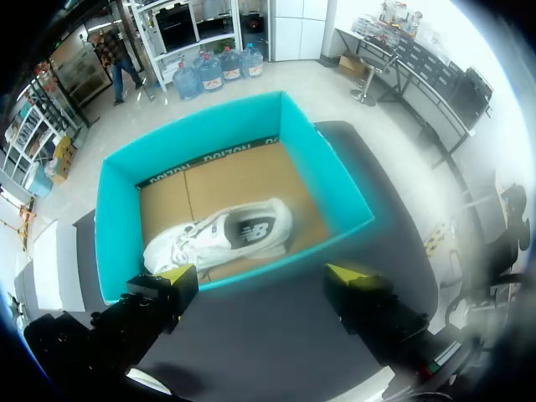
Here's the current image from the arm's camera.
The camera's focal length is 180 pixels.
At a 20 centimeters opening, is the white sneaker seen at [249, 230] too wide for the gripper fingers? No
With respect to the teal box seen at [224, 126], what is the relative position of the white sneaker seen at [249, 230] along the camera's left/right, up/down and forward/back axes? Right 5.7 centimeters, down 20.3 centimeters, back 3.6 centimeters
